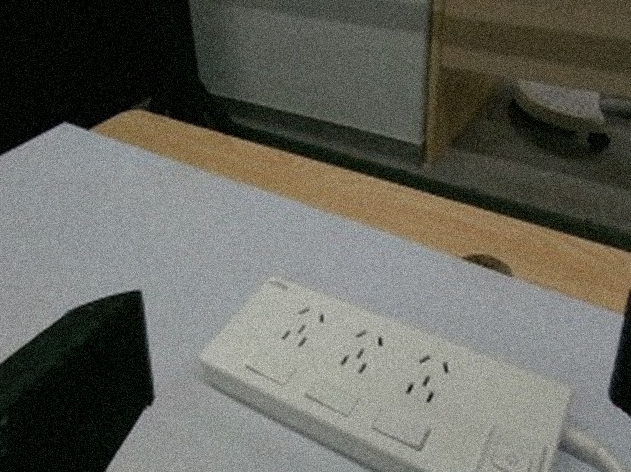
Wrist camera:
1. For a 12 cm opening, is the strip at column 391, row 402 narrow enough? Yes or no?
Yes
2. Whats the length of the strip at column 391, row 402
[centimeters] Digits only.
21.1
